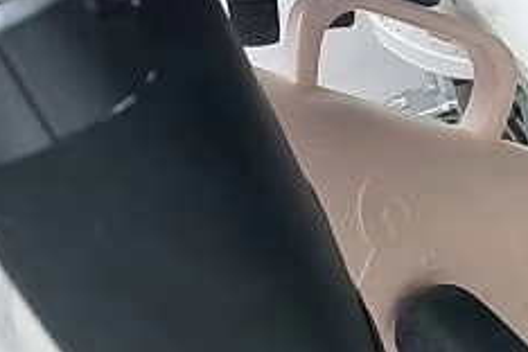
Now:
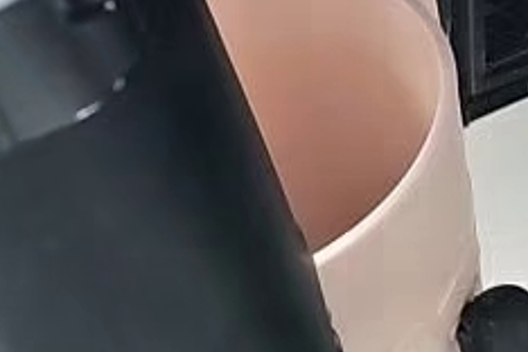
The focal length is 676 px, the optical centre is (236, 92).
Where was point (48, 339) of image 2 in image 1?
moved
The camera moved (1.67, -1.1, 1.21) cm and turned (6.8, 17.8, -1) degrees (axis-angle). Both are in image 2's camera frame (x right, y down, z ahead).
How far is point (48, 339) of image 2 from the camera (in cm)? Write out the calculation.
Match in image 1: it moved, so can't triangulate
Estimated depth ≈ 6.9 cm
